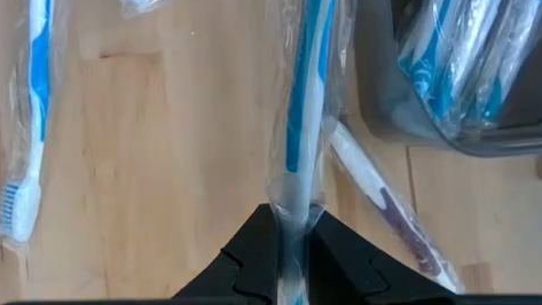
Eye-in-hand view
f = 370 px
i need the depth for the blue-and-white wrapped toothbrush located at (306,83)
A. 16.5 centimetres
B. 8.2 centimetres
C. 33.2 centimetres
B.
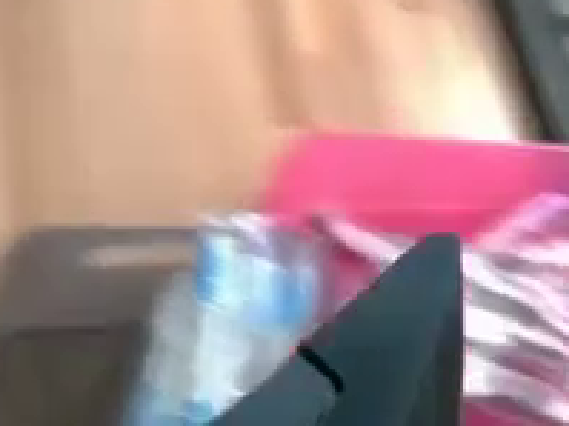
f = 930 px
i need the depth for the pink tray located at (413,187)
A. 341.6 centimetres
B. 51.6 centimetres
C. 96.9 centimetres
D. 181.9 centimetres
B.
